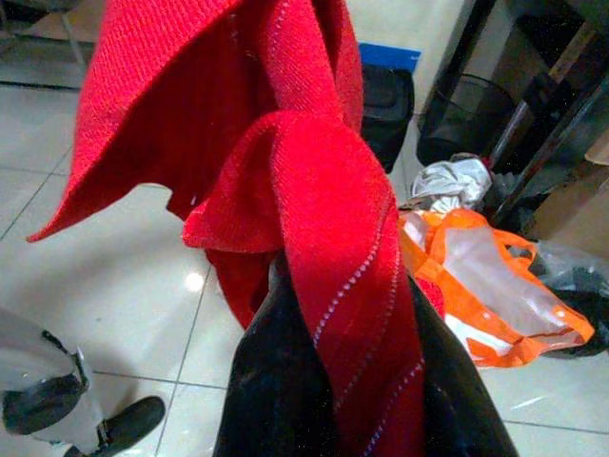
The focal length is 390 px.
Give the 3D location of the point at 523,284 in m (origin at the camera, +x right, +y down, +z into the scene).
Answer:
(0.427, 0.117, 0.735)

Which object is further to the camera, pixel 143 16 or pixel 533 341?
pixel 533 341

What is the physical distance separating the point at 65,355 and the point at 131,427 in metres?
0.333

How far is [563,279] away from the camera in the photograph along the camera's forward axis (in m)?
0.884

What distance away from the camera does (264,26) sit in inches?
2.62

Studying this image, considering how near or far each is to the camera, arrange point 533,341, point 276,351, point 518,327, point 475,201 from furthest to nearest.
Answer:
point 475,201
point 518,327
point 533,341
point 276,351

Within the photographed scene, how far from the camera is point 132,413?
0.763m

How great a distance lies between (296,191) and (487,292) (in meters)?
0.876

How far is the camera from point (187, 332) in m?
0.901

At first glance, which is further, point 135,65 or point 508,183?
point 508,183

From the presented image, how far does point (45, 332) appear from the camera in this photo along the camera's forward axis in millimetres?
491

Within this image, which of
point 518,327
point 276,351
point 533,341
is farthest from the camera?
point 518,327

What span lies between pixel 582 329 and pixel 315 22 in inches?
30.96

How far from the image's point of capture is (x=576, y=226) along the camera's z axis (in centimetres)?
86.7

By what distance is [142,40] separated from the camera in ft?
0.228

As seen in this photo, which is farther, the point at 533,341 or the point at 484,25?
the point at 484,25

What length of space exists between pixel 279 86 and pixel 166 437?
2.851ft

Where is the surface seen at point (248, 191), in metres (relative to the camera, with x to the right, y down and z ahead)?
(-0.010, -0.006, 0.071)

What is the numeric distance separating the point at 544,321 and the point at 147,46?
0.856m

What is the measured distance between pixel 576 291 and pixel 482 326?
363 mm

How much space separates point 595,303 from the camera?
87.0 cm

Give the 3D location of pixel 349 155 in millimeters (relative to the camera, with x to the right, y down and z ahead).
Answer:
(7, -11, 59)

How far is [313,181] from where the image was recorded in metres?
0.058
